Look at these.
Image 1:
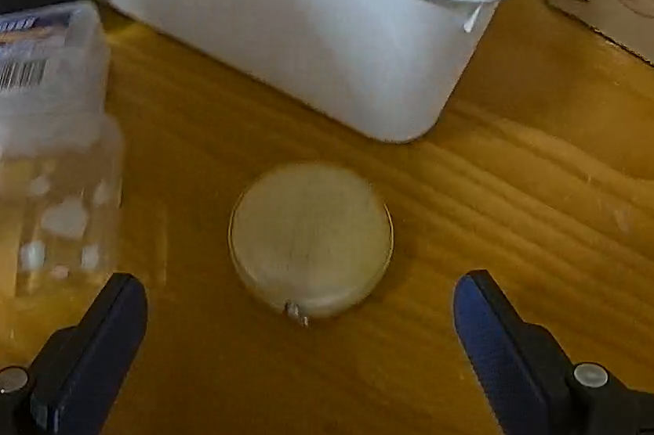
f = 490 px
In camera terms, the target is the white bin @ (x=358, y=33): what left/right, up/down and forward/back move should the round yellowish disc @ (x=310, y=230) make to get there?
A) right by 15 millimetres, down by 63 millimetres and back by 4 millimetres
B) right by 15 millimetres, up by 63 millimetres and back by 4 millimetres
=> B
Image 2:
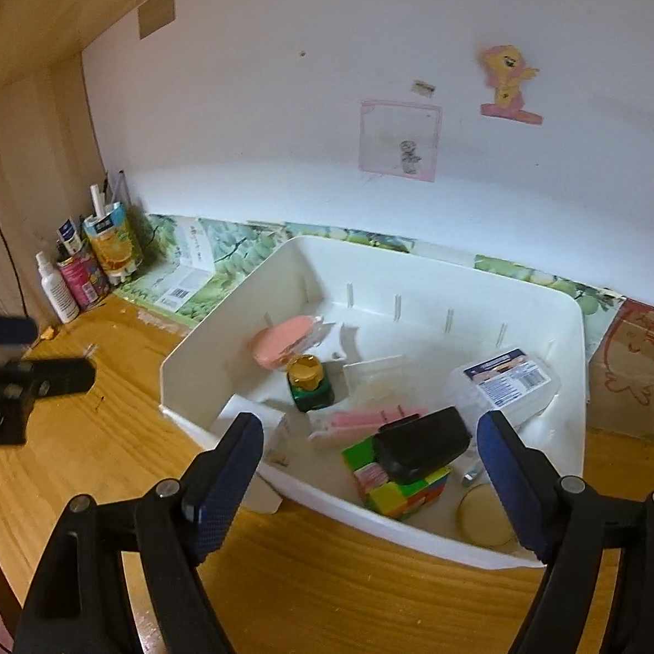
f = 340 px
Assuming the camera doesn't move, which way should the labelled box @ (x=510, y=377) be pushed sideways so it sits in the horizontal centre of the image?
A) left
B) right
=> A
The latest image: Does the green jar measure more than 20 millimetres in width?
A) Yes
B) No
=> A
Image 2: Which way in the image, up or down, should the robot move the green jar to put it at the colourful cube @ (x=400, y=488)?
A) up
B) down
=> B
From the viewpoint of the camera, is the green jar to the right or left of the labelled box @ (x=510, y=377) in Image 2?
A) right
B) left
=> B
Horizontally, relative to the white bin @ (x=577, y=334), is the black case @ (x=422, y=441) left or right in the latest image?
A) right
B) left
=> B
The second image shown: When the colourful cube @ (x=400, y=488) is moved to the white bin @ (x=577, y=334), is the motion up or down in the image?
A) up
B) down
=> A
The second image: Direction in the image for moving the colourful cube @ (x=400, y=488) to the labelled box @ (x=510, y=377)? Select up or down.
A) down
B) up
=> B
